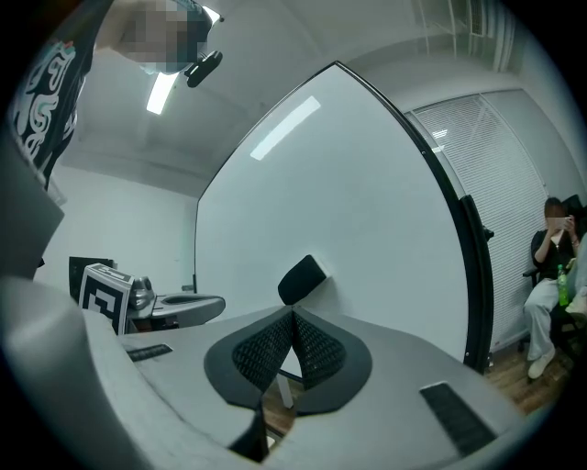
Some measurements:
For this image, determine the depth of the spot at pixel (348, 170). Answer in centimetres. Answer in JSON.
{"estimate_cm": 23.3}
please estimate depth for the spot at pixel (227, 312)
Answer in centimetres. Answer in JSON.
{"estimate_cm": 44.9}
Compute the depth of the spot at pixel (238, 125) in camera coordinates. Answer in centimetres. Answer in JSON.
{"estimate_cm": 179.2}
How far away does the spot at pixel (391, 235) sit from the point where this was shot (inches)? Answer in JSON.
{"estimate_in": 7.1}
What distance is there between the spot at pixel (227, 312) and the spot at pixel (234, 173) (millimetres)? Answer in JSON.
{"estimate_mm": 565}
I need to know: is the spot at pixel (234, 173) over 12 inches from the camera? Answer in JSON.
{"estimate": true}
